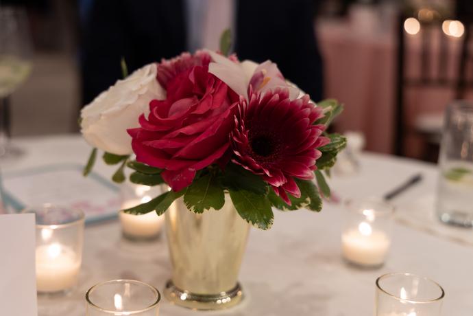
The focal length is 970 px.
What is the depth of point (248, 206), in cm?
82.9
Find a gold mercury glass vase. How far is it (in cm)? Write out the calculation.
Location: (205, 255)
Endpoints: (204, 309), (205, 211)
Size in the image = √((205 - 204)² + (309 - 211)²) = 98 px
Actual size ≈ 9.2 cm
Distance = focal length × actual size / size in the image = 970 × 9.2 / 98 = 91.1 cm
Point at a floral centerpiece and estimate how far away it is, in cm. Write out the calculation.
Location: (214, 140)
Endpoints: (81, 115), (334, 163)
Size in the image = √((334 - 81)² + (163 - 115)²) = 258 px
Actual size ≈ 22.1 cm
Distance = focal length × actual size / size in the image = 970 × 22.1 / 258 = 83.1 cm
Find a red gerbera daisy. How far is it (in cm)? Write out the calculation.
Location: (279, 139)
Endpoints: (265, 93), (294, 196)
Size in the image = √((294 - 265)² + (196 - 93)²) = 107 px
Actual size ≈ 9.1 cm
Distance = focal length × actual size / size in the image = 970 × 9.1 / 107 = 82.5 cm
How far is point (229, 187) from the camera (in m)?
0.84
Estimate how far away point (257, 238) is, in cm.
110.8
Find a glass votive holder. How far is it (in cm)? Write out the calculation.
Location: (57, 247)
Endpoints: (57, 292), (58, 206)
Size in the image = √((58 - 57)² + (292 - 206)²) = 86 px
Actual size ≈ 8.5 cm
Distance = focal length × actual size / size in the image = 970 × 8.5 / 86 = 95.9 cm
